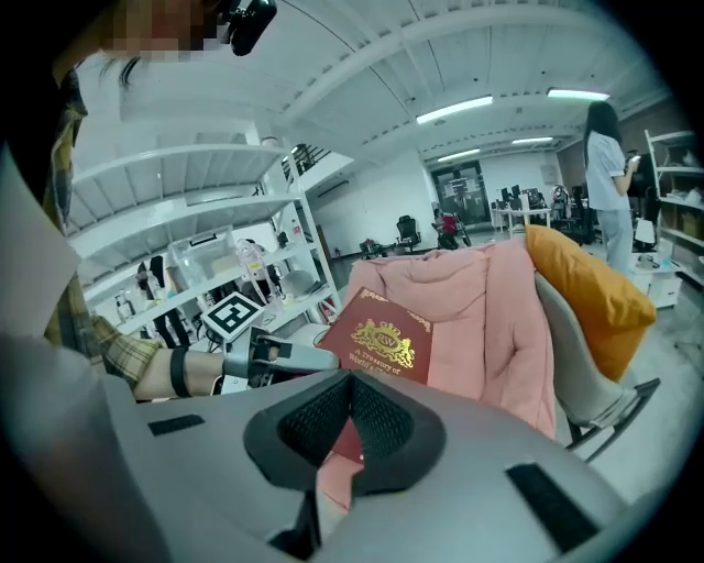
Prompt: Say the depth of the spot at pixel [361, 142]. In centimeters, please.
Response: about 292 centimeters

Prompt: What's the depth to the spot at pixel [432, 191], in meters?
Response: about 4.13 meters

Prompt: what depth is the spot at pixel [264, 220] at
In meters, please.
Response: about 1.55 meters

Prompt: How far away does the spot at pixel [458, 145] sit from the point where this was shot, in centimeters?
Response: about 334 centimeters

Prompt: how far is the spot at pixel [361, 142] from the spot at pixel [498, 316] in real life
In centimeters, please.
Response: about 407 centimeters

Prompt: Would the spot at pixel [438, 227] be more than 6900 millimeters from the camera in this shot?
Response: no

